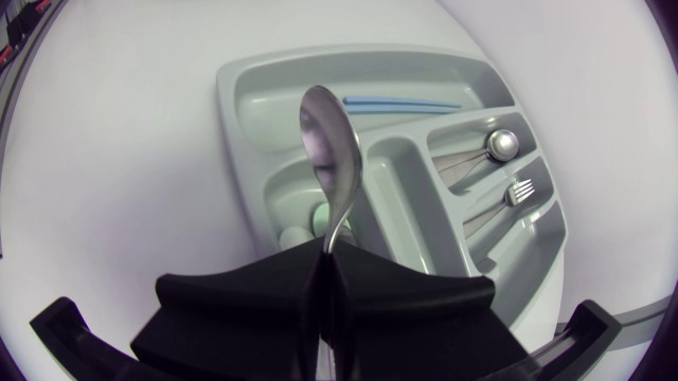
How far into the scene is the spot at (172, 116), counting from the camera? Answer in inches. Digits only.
6.2
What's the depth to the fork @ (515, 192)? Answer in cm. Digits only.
23.7
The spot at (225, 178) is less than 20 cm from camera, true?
Yes
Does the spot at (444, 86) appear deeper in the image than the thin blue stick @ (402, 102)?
Yes
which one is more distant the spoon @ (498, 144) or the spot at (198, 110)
spoon @ (498, 144)
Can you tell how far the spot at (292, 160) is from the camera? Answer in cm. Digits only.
13.8
